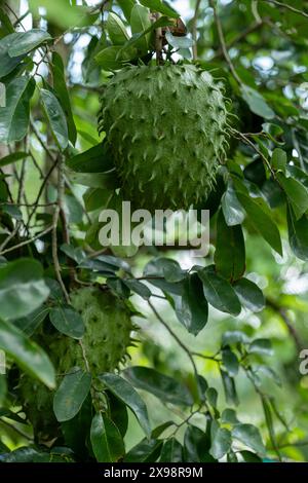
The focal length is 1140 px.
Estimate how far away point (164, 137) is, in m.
1.275
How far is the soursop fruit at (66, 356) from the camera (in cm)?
139.9
